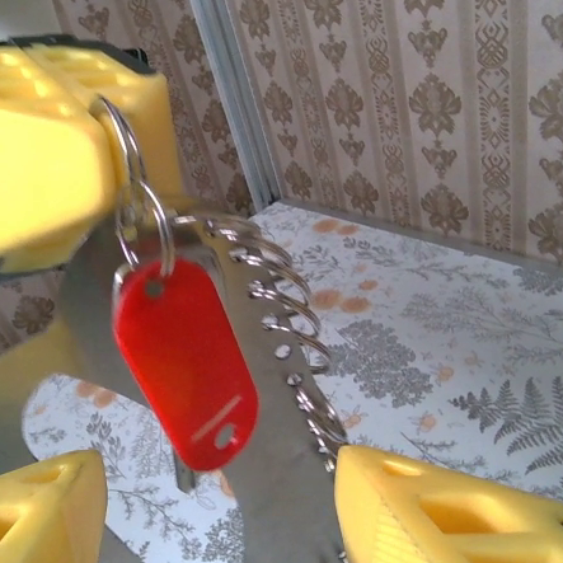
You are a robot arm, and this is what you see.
Is the lateral offset of the red tag from the gripper's approach axis at most 10 mm? Answer yes or no.
no
What lateral direction in this image must the floral table cover located at (488, 380) travel to become aligned with the gripper?
left
Which is it for the red tag to reach the floral table cover located at (488, 380): farther from the camera, or closer to it?
farther
